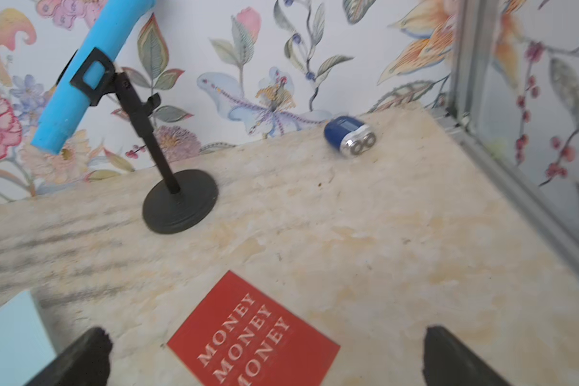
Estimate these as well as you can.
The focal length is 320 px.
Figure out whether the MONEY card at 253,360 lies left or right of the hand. left
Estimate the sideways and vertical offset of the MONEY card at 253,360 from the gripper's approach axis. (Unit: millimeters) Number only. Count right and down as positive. [-12, 190]
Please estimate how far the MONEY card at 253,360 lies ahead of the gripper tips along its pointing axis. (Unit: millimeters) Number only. 127
